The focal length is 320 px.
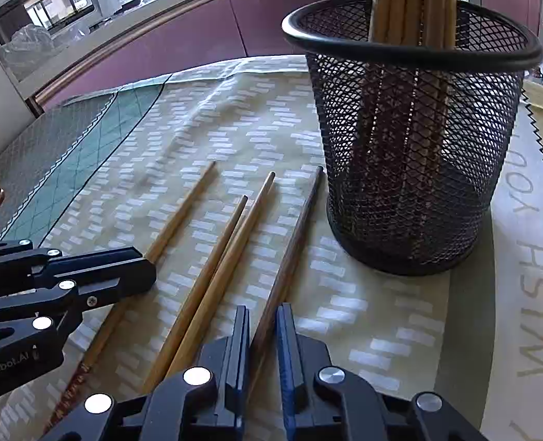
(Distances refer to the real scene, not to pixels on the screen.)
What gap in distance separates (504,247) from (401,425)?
0.105 metres

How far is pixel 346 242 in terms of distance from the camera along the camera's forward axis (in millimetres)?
139

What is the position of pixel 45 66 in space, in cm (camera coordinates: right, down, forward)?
(-44.5, -31.7, 45.9)

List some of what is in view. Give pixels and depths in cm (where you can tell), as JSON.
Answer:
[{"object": "dark chopstick", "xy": [301, 228], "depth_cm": 15.4}, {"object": "mesh holder", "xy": [409, 169]}]

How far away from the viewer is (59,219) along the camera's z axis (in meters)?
0.214

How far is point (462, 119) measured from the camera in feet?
0.239

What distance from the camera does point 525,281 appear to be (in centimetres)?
10.6

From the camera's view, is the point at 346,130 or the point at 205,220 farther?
the point at 205,220

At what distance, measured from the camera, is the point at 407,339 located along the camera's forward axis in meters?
0.107

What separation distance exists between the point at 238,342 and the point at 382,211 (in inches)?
2.62

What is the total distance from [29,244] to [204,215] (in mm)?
106

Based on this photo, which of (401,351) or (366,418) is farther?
(401,351)

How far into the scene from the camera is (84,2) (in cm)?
58.6

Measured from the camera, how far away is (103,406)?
0.191 feet

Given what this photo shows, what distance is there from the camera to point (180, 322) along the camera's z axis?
13.1 cm

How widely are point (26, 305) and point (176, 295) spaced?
0.072 metres

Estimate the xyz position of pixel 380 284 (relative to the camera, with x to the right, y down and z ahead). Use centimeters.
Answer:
(4.6, 2.6, 12.6)

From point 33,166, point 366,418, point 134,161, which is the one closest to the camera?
point 366,418
